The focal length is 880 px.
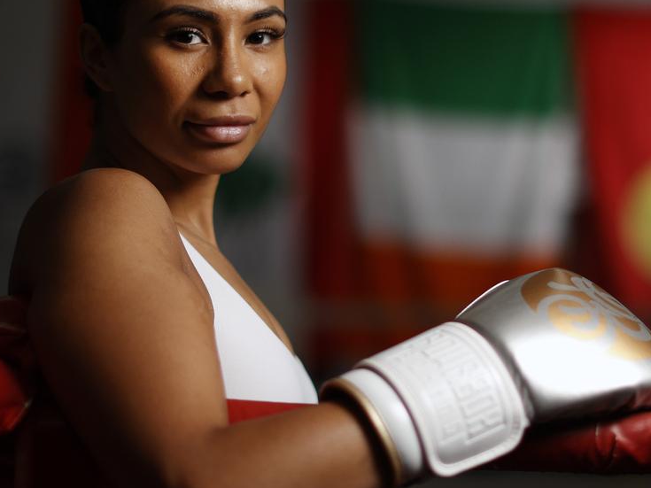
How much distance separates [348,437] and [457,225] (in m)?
3.62

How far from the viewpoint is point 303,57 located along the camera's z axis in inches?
161

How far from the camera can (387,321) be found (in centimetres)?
409

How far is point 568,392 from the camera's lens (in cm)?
64

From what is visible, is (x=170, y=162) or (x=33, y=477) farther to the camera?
(x=170, y=162)

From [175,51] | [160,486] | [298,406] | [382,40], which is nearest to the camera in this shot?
[160,486]

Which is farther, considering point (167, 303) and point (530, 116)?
point (530, 116)

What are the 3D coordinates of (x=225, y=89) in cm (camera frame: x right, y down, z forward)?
(-9, -14, 82)

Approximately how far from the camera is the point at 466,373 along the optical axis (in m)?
0.63

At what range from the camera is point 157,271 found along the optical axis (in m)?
0.63

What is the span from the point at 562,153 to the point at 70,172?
231 cm

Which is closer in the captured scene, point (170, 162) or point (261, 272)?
point (170, 162)

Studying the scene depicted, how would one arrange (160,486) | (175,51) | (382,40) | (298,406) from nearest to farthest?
(160,486) → (298,406) → (175,51) → (382,40)

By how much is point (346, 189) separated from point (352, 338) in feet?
2.29

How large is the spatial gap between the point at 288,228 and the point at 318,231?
14 cm

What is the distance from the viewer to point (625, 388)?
66 centimetres

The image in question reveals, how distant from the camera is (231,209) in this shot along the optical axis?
4.07 meters

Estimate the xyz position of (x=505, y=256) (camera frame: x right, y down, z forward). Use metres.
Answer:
(0.85, 0.06, 4.13)

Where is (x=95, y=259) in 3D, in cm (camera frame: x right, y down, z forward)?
(-17, 1, 63)

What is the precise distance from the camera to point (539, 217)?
4.12 metres

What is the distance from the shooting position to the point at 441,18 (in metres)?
4.11

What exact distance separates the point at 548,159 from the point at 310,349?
143 centimetres

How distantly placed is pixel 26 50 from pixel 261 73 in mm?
3580
